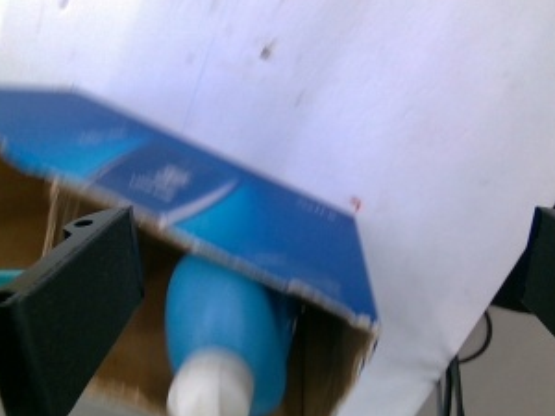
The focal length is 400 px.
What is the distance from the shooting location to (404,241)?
0.330 metres

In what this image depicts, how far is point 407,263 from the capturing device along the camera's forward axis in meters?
0.335

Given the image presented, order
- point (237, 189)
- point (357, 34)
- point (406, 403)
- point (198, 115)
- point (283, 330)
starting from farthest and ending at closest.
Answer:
point (406, 403) > point (198, 115) > point (357, 34) > point (237, 189) > point (283, 330)

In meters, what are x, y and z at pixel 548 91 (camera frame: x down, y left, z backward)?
(-0.087, -0.201, -0.289)

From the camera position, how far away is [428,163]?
31.1 centimetres

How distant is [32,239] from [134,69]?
0.480ft

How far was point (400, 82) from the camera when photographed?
0.297 m

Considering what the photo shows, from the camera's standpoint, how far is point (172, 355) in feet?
0.595

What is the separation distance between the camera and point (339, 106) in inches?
12.04

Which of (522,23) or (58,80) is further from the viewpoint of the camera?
(58,80)

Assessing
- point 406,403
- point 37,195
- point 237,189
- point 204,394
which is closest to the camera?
point 204,394

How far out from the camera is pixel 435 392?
372 millimetres

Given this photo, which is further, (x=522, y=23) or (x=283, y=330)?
(x=522, y=23)

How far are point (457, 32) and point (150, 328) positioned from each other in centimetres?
29.5

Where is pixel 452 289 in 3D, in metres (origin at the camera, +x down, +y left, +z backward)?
(0.070, -0.151, -0.339)

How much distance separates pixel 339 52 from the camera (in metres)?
0.295

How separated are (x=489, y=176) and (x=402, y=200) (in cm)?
7.0

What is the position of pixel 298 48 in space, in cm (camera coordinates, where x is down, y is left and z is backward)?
(-11.8, -1.6, -29.7)

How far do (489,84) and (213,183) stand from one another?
21.5cm

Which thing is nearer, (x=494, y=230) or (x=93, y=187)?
(x=93, y=187)

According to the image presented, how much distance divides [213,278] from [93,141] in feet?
0.359

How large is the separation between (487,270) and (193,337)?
266 millimetres

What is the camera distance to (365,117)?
0.306m
